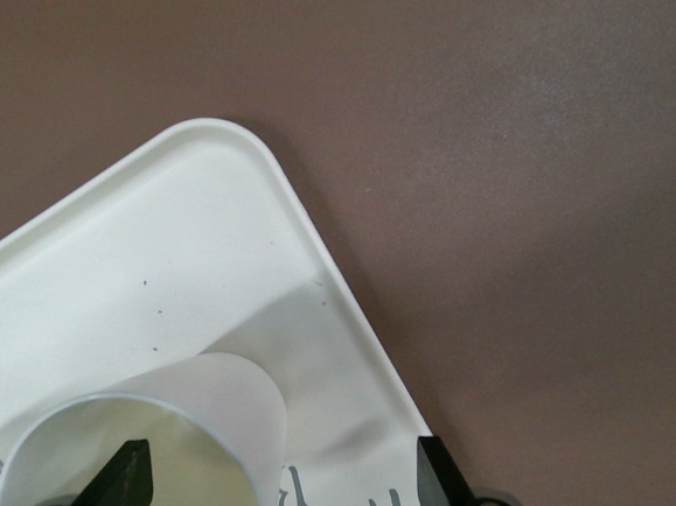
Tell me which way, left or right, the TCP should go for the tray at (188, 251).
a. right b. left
b
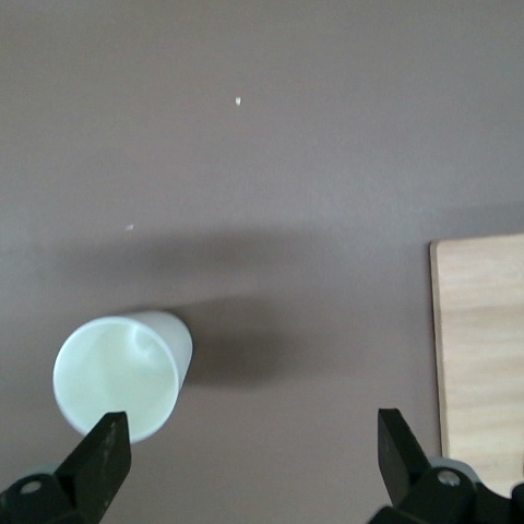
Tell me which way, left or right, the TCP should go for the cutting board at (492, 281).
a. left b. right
b
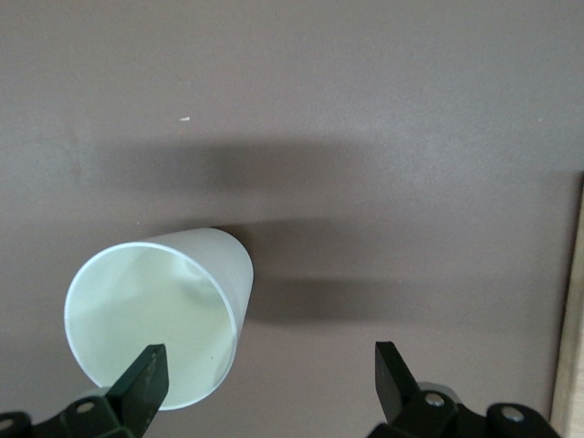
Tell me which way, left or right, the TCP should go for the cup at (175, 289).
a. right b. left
b
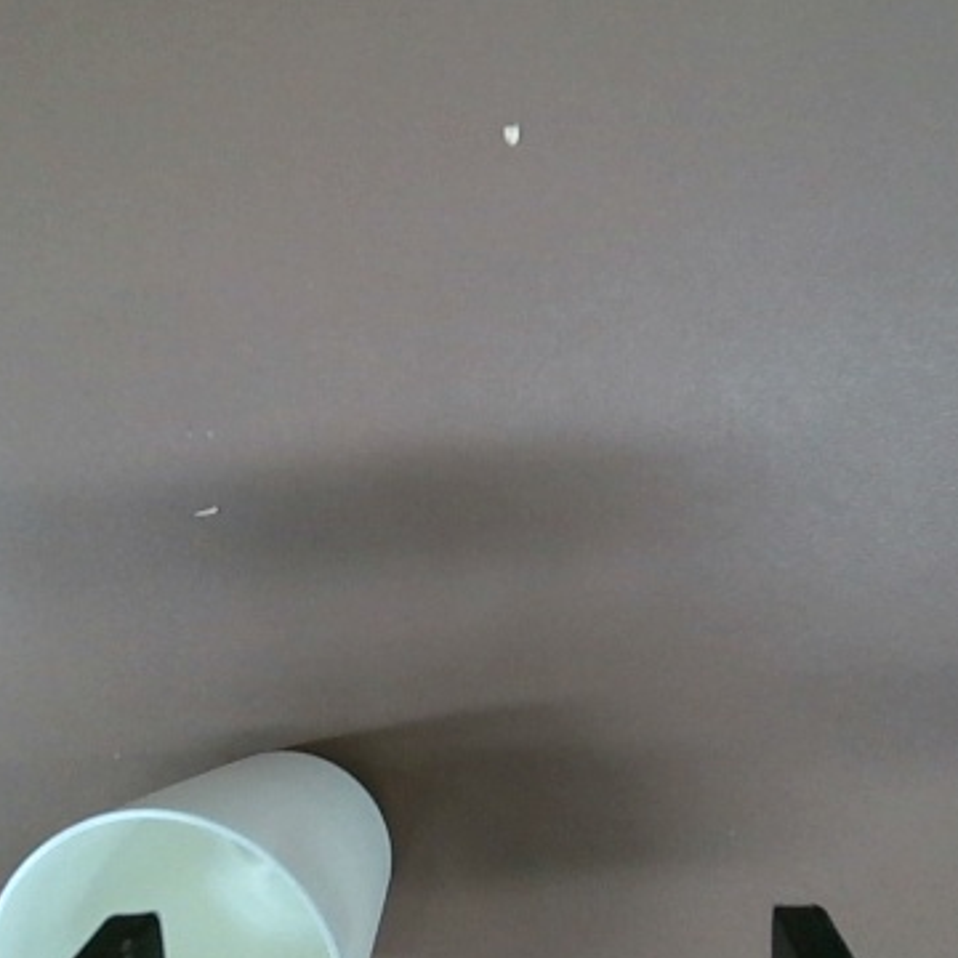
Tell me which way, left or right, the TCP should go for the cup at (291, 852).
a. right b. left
b
